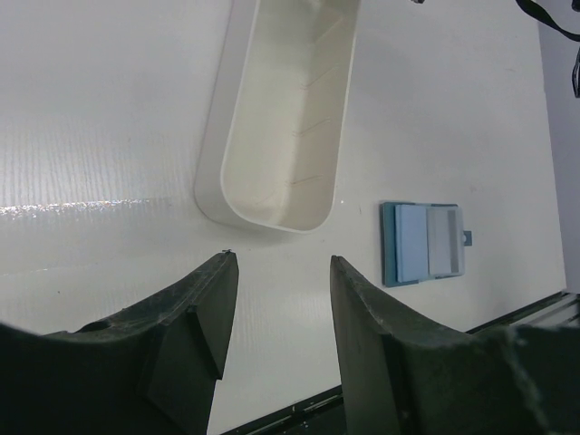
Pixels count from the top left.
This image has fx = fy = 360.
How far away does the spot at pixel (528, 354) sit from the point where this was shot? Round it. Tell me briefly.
The camera is 3 cm from the spot at pixel (528, 354).

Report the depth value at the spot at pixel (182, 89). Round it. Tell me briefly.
I'd say 32 cm.

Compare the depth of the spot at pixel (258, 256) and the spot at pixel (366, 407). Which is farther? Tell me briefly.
I'd go with the spot at pixel (258, 256).

